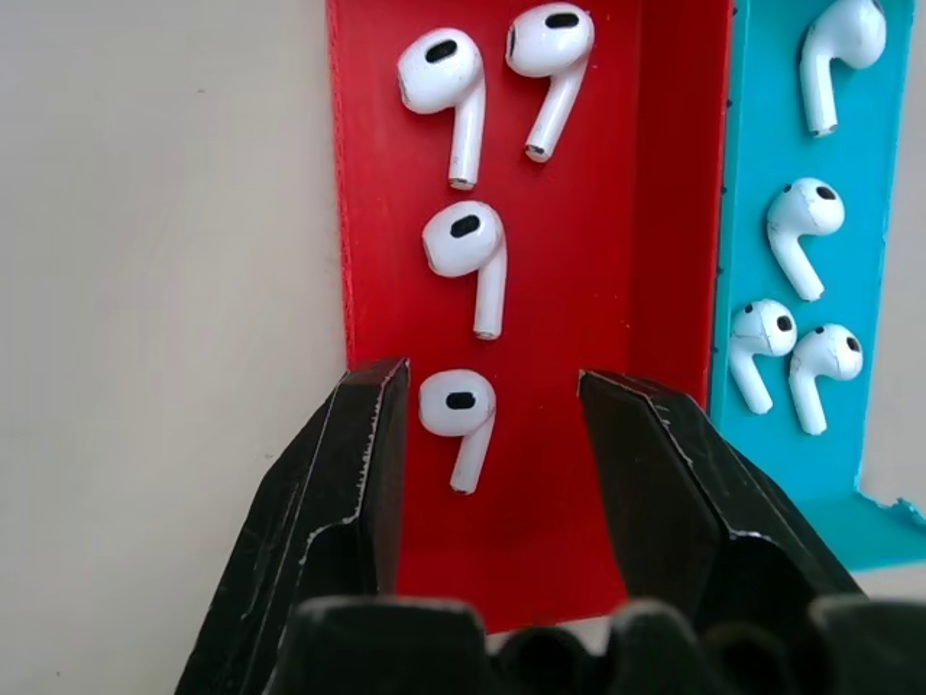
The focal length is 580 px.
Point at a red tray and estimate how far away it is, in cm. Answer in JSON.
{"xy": [609, 223], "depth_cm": 13.1}
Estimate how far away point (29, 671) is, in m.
0.122
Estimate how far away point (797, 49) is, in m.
0.133
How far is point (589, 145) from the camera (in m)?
0.127
